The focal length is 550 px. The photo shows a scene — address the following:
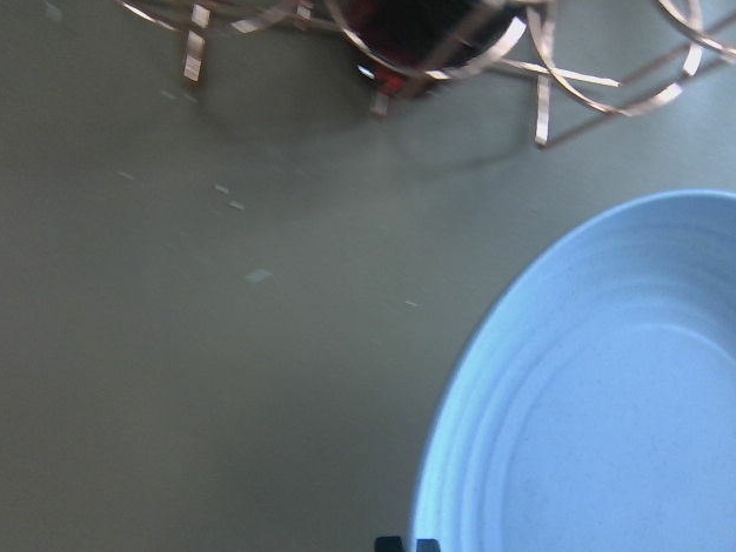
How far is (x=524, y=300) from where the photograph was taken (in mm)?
172

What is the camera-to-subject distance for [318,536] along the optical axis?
0.256m

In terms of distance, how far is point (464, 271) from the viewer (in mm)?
288

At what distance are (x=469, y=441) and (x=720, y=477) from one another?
0.354 ft

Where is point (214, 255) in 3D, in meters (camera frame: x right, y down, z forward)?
(-0.072, -0.010, 0.257)

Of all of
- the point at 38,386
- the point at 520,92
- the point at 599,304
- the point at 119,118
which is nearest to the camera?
the point at 599,304

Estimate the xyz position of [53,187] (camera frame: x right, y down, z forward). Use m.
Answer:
(-0.140, -0.040, 0.243)

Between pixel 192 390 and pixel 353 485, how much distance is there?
0.089 m

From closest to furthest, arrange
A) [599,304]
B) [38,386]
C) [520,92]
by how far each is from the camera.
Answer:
[599,304] < [38,386] < [520,92]

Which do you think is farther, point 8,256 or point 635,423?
point 8,256

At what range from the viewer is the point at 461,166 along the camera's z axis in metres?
0.294

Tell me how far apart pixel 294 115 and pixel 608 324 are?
17.5 cm

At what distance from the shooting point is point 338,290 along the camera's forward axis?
270 mm

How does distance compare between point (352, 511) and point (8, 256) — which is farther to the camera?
point (352, 511)

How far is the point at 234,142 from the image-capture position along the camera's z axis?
0.869 ft

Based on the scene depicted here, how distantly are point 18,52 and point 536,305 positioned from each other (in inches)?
9.77

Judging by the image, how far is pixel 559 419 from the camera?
0.190 metres

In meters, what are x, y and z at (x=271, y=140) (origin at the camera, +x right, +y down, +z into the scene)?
(-0.048, -0.067, 0.269)

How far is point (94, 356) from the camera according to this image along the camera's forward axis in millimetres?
240

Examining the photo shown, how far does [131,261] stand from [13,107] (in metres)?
0.085

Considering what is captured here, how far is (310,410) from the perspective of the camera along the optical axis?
26.1cm

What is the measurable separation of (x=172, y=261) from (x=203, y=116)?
0.234 feet
